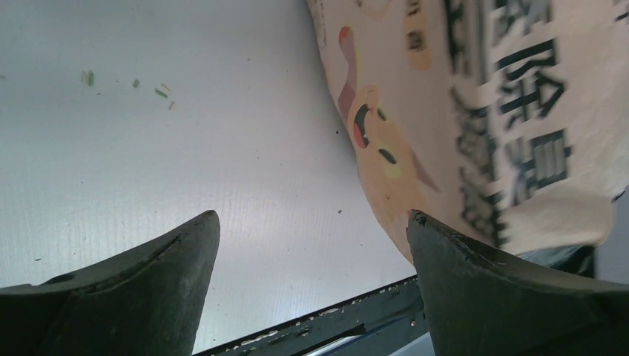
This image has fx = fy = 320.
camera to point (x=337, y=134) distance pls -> About 0.296 m
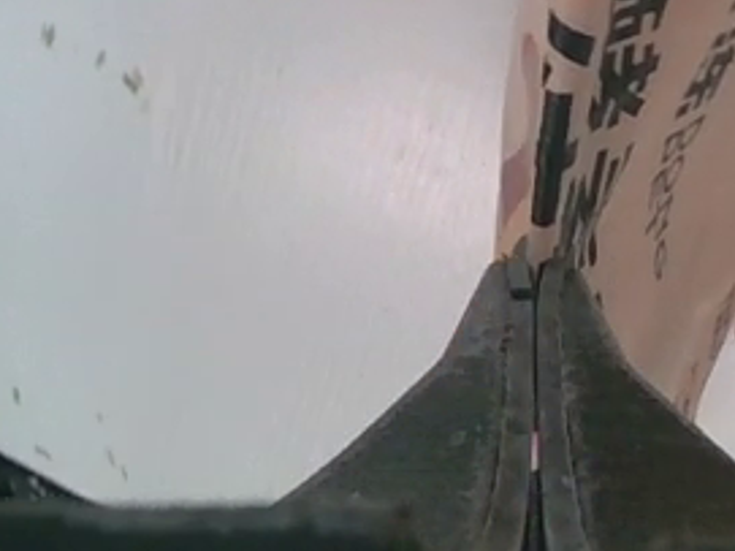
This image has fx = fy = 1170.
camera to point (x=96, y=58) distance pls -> About 0.445 m
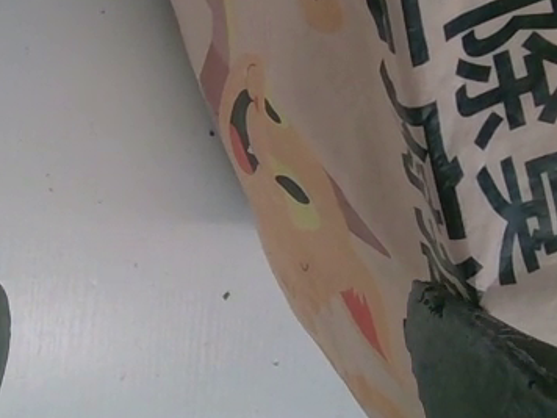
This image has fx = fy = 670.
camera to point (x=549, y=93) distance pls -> About 0.122 m
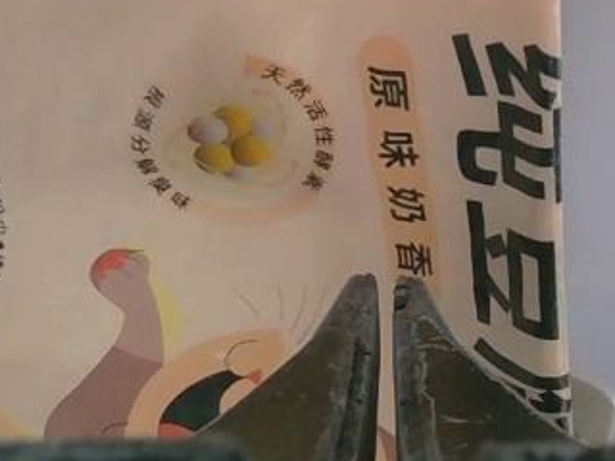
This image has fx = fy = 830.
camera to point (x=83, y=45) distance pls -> About 0.178 m
